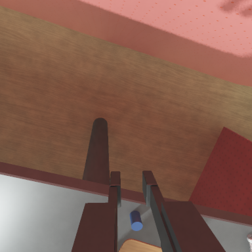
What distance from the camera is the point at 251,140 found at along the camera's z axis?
136.0 centimetres

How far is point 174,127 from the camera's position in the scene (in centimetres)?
127.7

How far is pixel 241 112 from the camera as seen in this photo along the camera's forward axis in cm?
129.0

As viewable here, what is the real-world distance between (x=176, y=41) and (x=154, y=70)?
2.098 ft

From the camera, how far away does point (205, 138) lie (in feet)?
4.341

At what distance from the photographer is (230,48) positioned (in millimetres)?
433

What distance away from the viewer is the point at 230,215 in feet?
1.123

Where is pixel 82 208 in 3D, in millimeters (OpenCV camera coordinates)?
(-64, 121, 291)

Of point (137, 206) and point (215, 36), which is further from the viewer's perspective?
point (215, 36)

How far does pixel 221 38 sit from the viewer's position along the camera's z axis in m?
0.377

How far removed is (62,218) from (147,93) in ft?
3.226

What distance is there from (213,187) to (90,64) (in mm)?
1043

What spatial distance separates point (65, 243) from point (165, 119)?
1030 millimetres

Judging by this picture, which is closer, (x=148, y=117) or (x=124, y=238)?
(x=124, y=238)

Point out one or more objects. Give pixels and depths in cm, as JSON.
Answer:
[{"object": "cap", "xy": [136, 220], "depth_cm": 28.2}, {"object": "bolt", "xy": [251, 242], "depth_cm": 32.9}]

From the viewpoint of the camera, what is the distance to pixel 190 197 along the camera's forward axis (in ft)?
4.760

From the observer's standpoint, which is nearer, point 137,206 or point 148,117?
point 137,206

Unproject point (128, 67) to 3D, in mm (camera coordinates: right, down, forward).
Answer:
(17, -334, 1134)
